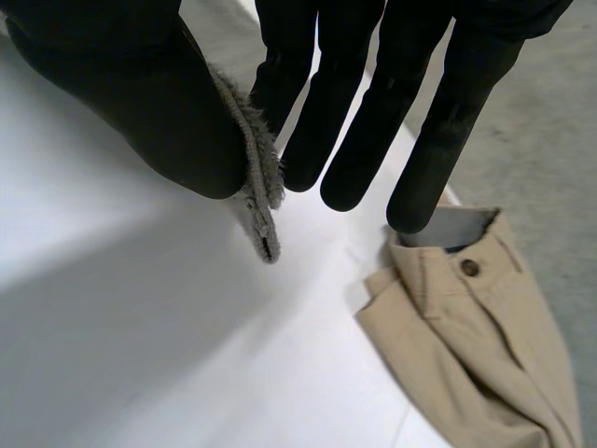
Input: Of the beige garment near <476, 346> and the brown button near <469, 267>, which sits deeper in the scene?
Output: the brown button
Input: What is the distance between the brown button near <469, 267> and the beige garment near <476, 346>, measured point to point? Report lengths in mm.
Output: 75mm
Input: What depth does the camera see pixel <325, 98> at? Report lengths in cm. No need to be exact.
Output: 13cm
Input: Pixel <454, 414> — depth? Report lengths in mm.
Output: 263mm
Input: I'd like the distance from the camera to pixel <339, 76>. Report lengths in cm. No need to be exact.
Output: 13cm
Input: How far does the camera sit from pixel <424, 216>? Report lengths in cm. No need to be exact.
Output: 12cm
